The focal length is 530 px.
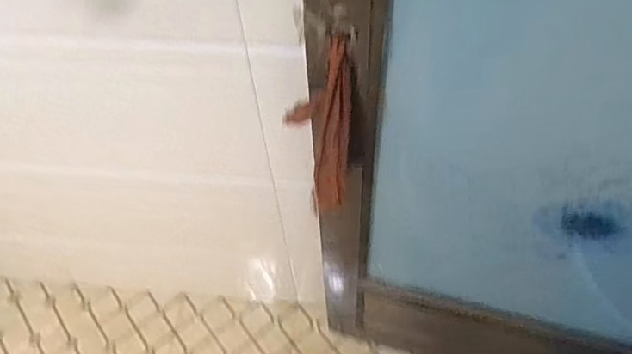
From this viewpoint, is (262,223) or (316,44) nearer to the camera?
(316,44)

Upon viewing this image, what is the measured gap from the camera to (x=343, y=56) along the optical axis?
1.733 feet

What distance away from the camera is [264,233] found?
4.478 feet

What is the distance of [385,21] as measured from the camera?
0.492m

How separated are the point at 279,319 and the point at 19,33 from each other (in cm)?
82.0

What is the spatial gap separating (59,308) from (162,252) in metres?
0.273

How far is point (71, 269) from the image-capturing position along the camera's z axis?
1.288 meters

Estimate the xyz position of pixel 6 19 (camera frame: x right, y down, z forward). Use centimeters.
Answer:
(-58.0, -29.6, 99.6)

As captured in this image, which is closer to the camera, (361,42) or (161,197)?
(361,42)

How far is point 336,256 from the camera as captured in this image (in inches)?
36.15

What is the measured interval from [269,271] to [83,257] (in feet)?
1.487

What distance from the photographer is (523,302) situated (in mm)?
1027

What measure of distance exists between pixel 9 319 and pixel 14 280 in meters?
0.097

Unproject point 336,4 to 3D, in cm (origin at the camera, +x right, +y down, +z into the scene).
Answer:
(1.9, -15.9, 48.9)

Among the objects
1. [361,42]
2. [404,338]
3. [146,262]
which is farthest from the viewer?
[146,262]

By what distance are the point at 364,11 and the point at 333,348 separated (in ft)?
3.061

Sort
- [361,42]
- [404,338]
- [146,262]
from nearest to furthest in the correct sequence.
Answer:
[361,42] < [404,338] < [146,262]

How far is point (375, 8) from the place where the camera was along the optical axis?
479mm

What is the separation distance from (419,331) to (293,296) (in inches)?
12.13

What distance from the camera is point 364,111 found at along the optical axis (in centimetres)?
59.0

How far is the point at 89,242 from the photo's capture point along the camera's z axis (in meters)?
1.295

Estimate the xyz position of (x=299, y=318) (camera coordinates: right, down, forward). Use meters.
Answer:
(-0.040, 0.339, 1.271)
